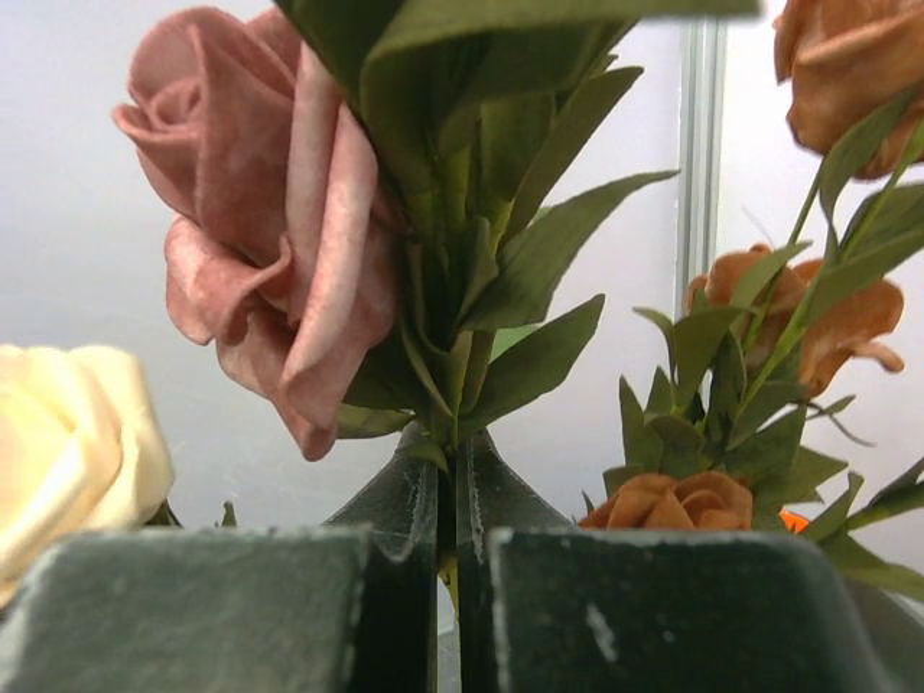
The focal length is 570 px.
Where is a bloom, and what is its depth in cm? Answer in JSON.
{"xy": [254, 150], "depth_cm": 7.7}
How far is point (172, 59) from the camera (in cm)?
7.7
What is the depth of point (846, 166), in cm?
11.7
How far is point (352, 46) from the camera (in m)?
0.070
